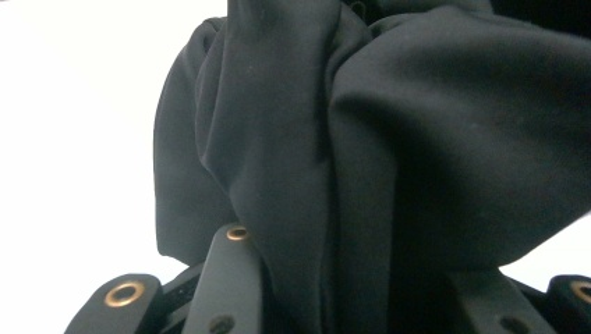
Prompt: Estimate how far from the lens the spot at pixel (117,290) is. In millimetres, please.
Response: 62 millimetres.

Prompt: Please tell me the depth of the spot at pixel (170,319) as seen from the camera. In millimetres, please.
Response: 64 millimetres.

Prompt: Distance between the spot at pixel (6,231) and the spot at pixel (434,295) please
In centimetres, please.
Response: 25 centimetres.

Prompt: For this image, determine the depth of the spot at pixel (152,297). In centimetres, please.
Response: 6 centimetres.

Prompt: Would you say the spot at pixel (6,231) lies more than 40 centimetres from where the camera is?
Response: No.

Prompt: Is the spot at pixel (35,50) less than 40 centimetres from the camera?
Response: Yes.

